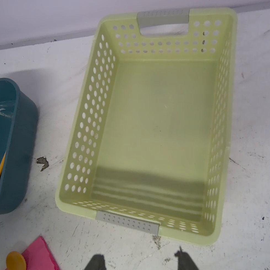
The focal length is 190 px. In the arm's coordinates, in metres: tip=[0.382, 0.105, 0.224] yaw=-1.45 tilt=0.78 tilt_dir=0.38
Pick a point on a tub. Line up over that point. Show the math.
Tub: at (26, 117)
Spot straight below the gripper: (163, 236)
Gap right in the picture: about -0.256 m
Gap up in the picture: about 0.190 m
Picture right, in the arm's axes = (cos(yaw), sin(yaw)) = (cos(-1.45), sin(-1.45)) = (0.121, -0.993)
Picture up, in the arm's axes = (-sin(yaw), cos(yaw)) = (0.993, 0.121)
Move = gap right * picture right + gap up * picture up = -0.256 * (0.121, -0.993) + 0.190 * (0.993, 0.121) = (0.158, 0.277) m
Target = tip + move = (0.382, 0.105) + (0.158, 0.277) = (0.540, 0.382) m
Length of the move = sqrt(0.158^2 + 0.277^2) = 0.319 m
Already lined up (within 0.02 m)? 0.319 >= 0.02, so no
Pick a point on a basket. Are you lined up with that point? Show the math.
Basket: at (88, 125)
Spot straight below the gripper: (163, 236)
Gap right in the picture: about -0.117 m
Gap up in the picture: about 0.152 m
Picture right, in the arm's axes = (cos(yaw), sin(yaw)) = (cos(-1.45), sin(-1.45)) = (0.121, -0.993)
Picture up, in the arm's axes = (-sin(yaw), cos(yaw)) = (0.993, 0.121)
Move = gap right * picture right + gap up * picture up = -0.117 * (0.121, -0.993) + 0.152 * (0.993, 0.121) = (0.137, 0.135) m
Target = tip + move = (0.382, 0.105) + (0.137, 0.135) = (0.519, 0.240) m
Length of the move = sqrt(0.137^2 + 0.135^2) = 0.192 m
Lined up (within 0.02 m)? 0.192 >= 0.02, so no
